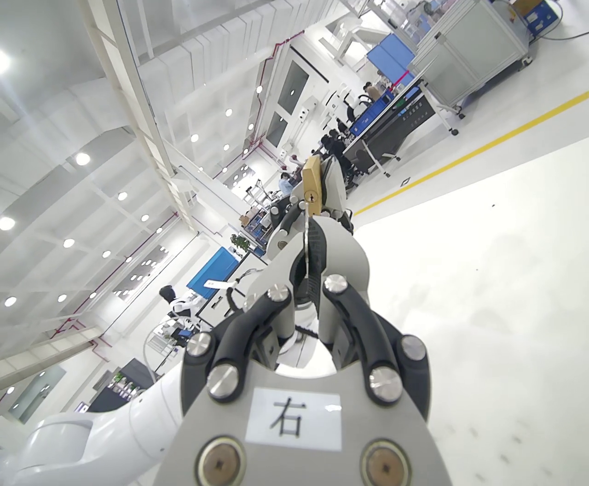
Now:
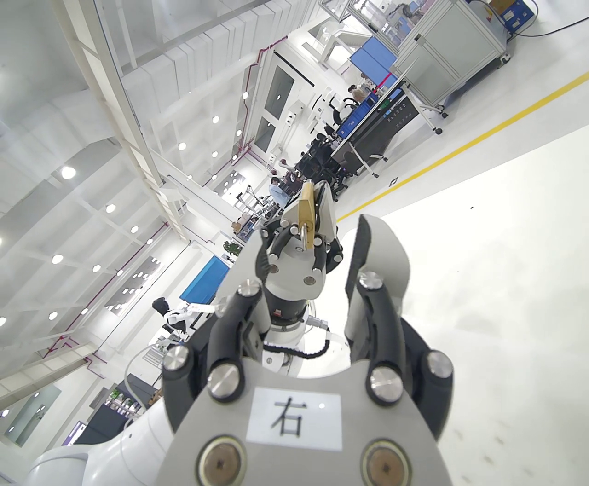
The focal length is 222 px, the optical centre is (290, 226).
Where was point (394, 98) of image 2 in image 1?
[410, 97]
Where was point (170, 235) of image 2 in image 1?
[179, 225]
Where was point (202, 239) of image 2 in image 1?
[210, 230]
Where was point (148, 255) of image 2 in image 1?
[157, 243]
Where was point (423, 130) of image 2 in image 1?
[439, 130]
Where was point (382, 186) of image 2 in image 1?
[393, 186]
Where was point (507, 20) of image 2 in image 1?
[531, 22]
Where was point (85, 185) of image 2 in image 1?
[99, 172]
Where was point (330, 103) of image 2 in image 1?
[345, 99]
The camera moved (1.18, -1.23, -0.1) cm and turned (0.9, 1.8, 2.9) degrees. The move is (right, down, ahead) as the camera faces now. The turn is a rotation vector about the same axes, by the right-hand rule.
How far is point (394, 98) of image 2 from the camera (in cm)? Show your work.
Same point in image 1: (410, 97)
Lens distortion: small
Corrected for the turn = (410, 97) rotated by (-0.9, -1.8, -2.9) degrees = (394, 98)
Parallax in x = 394 - 394 = 0 px, too small to triangulate
Estimated depth: about 218.7 cm
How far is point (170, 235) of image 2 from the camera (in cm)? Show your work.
Same point in image 1: (179, 225)
Lens distortion: small
Corrected for the turn = (179, 225) rotated by (-0.9, -1.8, -2.9) degrees = (170, 234)
Parallax in y = 234 - 235 = -1 px, too small to triangulate
Estimated depth: about 623.3 cm
